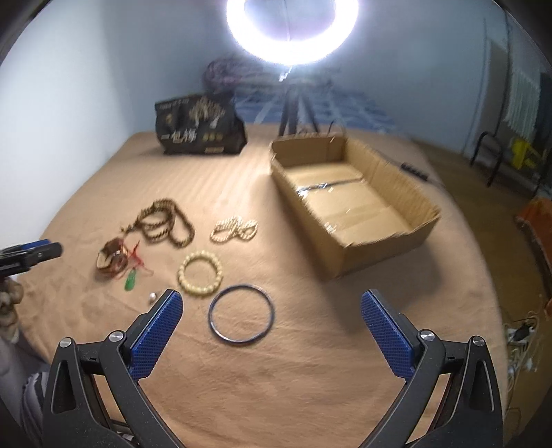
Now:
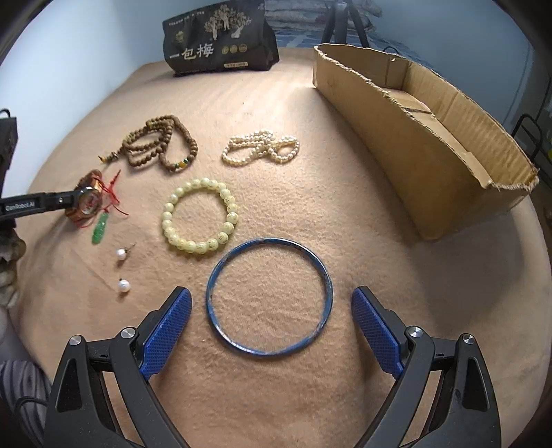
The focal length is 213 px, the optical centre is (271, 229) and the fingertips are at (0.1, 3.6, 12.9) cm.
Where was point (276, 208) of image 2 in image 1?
[244, 268]
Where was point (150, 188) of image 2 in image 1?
[165, 255]
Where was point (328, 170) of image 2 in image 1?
[274, 243]
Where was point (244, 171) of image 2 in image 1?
[225, 246]
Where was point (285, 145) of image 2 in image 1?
[249, 227]
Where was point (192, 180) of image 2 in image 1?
[194, 252]
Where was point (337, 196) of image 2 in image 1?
[278, 259]
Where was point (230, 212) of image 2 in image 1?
[218, 271]
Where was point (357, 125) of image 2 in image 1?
[294, 209]
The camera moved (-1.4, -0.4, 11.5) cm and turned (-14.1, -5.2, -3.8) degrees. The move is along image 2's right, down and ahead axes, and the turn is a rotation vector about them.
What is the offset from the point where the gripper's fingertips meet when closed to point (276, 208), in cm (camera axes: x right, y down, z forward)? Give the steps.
Match in image 1: (244, 268)
Lens distortion: too large to triangulate
Estimated depth ≈ 14.1 cm
Right of the camera = (x − centre x) × depth / focal length = (276 − 271) × 14.1 / 213 = 0.3 cm
Down from the camera = (y − centre y) × depth / focal length = (208 − 229) × 14.1 / 213 = -1.4 cm
From the fingertips = (right, down, depth) − fingertips = (0.3, -1.4, 14.1) − (0.1, 3.6, 12.9) = (0.2, -5.0, 1.2) cm
Between the fingers? no
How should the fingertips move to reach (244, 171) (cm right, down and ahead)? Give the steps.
Match in image 1: (225, 246)
Lens distortion: too large to triangulate
Estimated depth ≈ 16.0 cm
Right of the camera ≈ -2.2 cm
Down from the camera ≈ -4.5 cm
From the fingertips = (right, down, depth) − fingertips = (-2.2, -4.5, 16.0) − (0.1, 3.6, 12.9) = (-2.3, -8.1, 3.1) cm
Between the fingers? no
